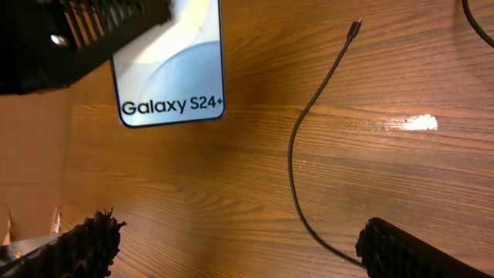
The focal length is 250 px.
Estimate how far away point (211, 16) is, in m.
0.173
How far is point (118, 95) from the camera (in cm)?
16.5
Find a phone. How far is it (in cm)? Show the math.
Location: (167, 66)
Edges: (112, 66), (222, 60)
Size in pixels = √((222 - 112)² + (66 - 60)²) = 110 px
Real size ≈ 7.3 cm
Distance = focal length · real size / size in pixels = 250 · 7.3 / 110 = 16.6 cm
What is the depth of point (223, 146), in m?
0.450
